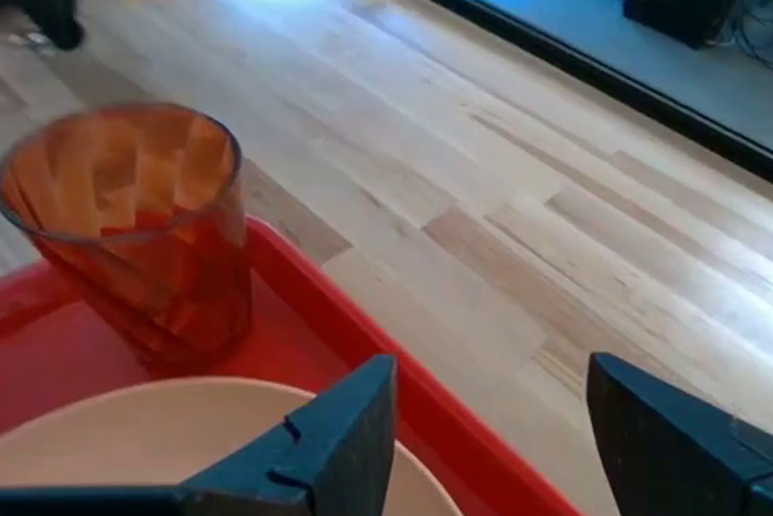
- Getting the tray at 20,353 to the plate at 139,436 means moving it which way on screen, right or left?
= right
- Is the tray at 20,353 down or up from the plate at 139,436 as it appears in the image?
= up
